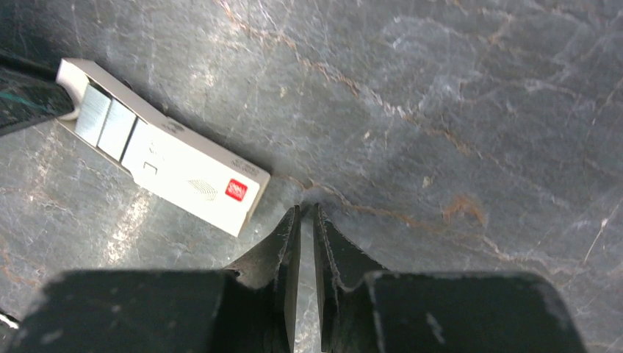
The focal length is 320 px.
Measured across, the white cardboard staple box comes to 3 centimetres.
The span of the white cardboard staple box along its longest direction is 10 centimetres.
